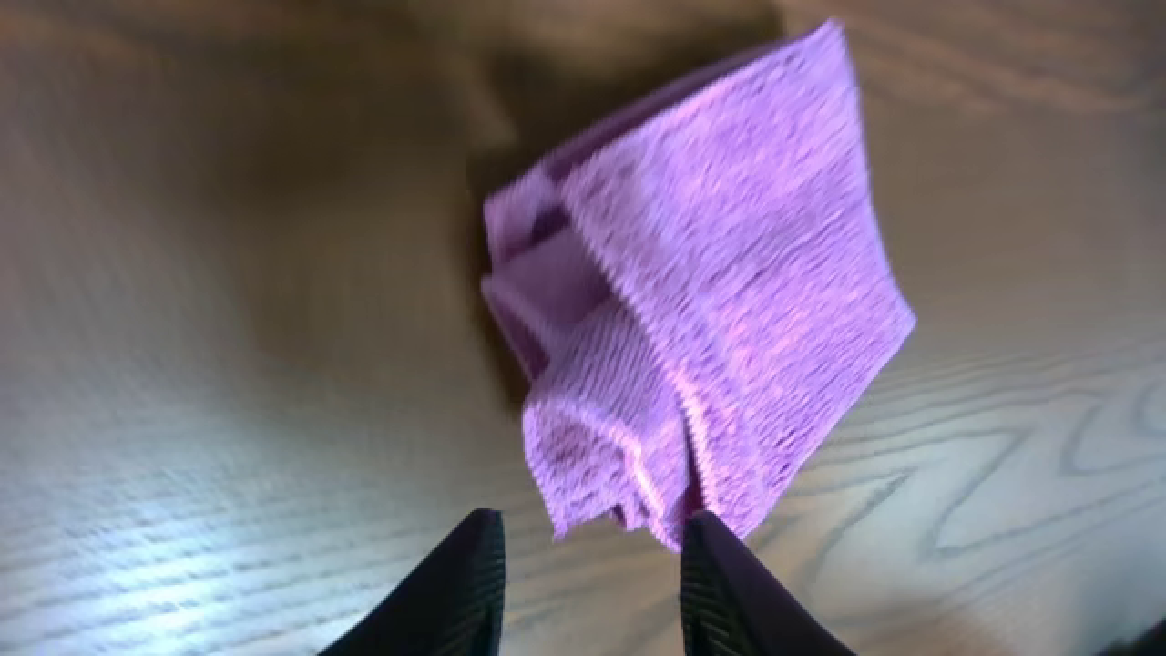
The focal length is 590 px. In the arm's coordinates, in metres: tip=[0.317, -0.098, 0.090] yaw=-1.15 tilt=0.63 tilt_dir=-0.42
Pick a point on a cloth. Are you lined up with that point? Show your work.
Cloth: at (695, 299)
Spot straight below the gripper: (428, 418)
Offset right in the image ≈ 0.052 m
Offset up in the image ≈ 0.038 m
Image right, in the arm's axes = (cos(yaw), sin(yaw)) = (cos(-1.15), sin(-1.15)) = (0.408, -0.913)
Image up, in the arm's axes = (-sin(yaw), cos(yaw)) = (0.913, 0.408)
Move = offset right * image right + offset up * image up = 0.052 * (0.408, -0.913) + 0.038 * (0.913, 0.408) = (0.056, -0.032) m
Goal = tip + move = (0.317, -0.098) + (0.056, -0.032) = (0.373, -0.130) m
Length of the move = sqrt(0.056^2 + (-0.032)^2) = 0.064 m
Lined up (within 0.02 m)? 0.064 >= 0.02, so no
